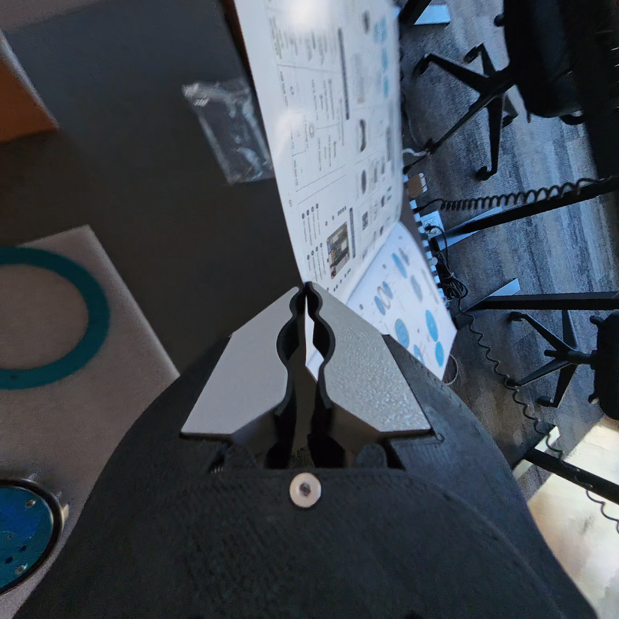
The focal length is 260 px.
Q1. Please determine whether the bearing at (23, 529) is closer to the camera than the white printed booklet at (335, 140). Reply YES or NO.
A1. NO.

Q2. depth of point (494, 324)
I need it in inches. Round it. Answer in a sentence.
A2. Point (494, 324) is at a depth of 59 inches.

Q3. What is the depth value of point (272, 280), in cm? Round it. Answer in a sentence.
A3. The camera is separated from point (272, 280) by 30 centimeters.

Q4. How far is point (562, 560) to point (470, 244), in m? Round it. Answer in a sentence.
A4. Measured point to point, point (562, 560) and point (470, 244) are 2.28 meters apart.

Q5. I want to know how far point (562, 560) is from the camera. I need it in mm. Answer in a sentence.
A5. Point (562, 560) lies at roughly 1783 millimeters from the camera.

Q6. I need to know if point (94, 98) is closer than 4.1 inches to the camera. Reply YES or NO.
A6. NO.

